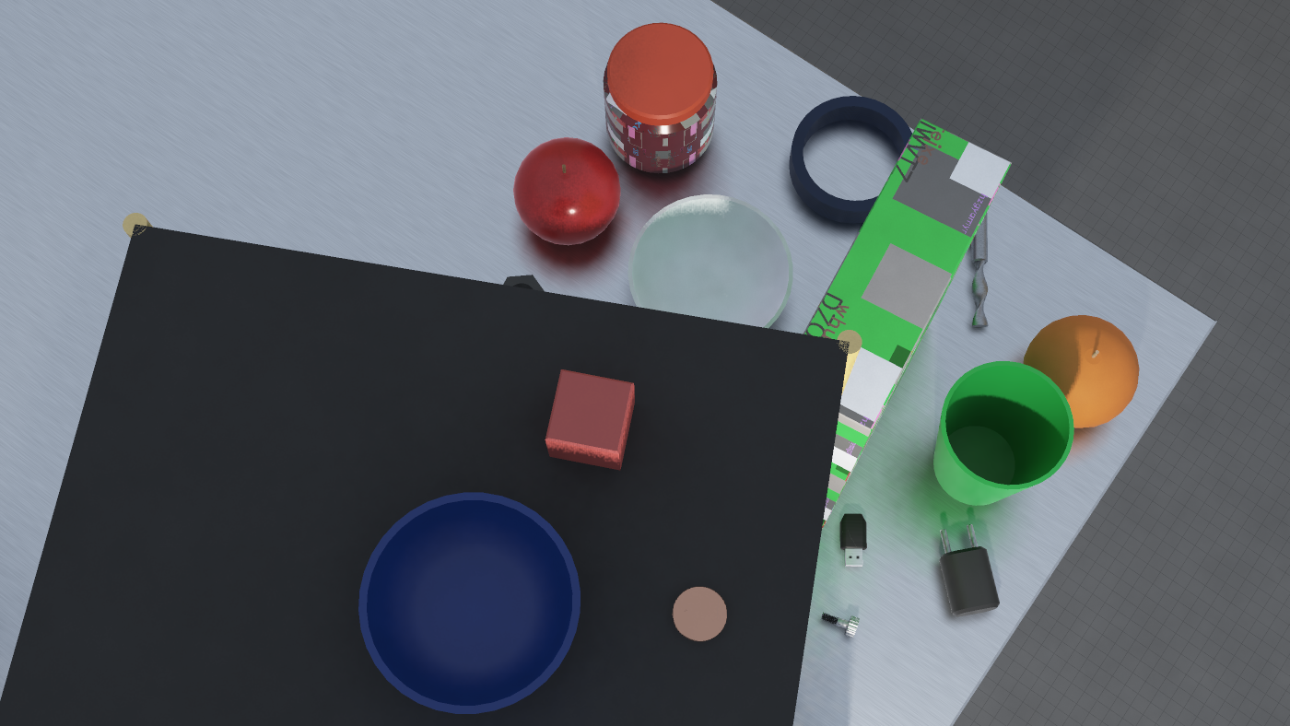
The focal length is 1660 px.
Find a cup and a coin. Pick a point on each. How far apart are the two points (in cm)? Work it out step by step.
Cup: at (1001, 432), depth: about 118.3 cm
Coin: at (699, 614), depth: about 64.2 cm
Offset in the image plane: about 23.7 cm
Depth offset = 118.3 - 64.2 = 54.1 cm
Total distance = sqrt(offset in the image plane^2 + depth offset^2) = sqrt(23.7^2 + 54.1^2) = 59.1 cm
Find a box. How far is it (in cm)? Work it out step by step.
Pixel: (901, 275)
Edges: (823, 296), (917, 346)
Span in the image = sqrt((917 - 823)^2 + (346 - 296)^2) = 106 px
Actual span: about 5.8 cm
Depth = focal length * actual span / span in the image = 1660 * 5.8 / 106 = 90.8 cm
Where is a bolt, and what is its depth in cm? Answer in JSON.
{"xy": [843, 623], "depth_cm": 114.3}
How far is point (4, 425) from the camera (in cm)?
119.8
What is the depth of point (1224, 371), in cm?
193.8
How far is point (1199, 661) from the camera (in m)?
1.842
